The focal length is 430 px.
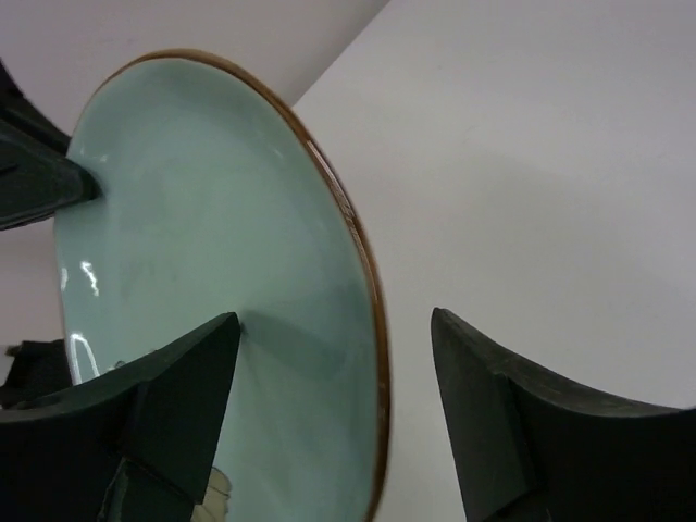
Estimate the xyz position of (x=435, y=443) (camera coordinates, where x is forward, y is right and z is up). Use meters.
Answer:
(0.317, 0.063, -0.133)

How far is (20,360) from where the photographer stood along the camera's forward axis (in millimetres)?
431

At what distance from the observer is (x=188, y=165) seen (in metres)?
0.162

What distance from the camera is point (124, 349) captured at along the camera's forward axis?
7.93 inches

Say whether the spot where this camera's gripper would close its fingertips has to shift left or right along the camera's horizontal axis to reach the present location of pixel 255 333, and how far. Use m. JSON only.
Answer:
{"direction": "left", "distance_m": 0.026}

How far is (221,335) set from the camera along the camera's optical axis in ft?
0.407

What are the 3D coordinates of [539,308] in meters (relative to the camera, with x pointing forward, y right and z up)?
(0.325, 0.144, -0.034)

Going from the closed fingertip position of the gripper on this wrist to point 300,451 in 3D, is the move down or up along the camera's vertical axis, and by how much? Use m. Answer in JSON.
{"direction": "down", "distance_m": 0.039}

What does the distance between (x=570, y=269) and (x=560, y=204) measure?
0.199ft

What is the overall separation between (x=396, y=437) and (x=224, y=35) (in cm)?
60.4

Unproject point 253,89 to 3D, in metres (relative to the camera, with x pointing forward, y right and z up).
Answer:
(0.119, -0.027, 0.049)

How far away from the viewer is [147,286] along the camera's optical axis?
0.624 feet

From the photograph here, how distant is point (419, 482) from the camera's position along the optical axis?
309 millimetres

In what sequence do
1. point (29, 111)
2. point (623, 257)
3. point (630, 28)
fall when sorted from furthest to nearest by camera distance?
point (630, 28)
point (623, 257)
point (29, 111)

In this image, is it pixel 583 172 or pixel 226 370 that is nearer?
pixel 226 370

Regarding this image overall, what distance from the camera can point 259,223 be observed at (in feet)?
0.444

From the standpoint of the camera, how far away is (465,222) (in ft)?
1.318

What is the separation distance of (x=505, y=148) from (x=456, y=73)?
0.156 m

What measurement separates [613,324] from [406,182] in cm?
25.2

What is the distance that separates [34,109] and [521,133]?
1.256 ft

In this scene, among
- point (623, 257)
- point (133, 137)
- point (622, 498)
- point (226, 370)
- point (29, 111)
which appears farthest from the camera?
point (623, 257)

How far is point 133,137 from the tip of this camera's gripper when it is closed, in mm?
113

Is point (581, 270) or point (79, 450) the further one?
point (581, 270)

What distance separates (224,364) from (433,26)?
613 millimetres

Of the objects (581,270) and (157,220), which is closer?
(157,220)

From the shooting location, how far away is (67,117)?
598 mm

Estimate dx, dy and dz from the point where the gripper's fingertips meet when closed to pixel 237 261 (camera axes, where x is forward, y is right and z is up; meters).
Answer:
(0.000, -0.034, 0.020)
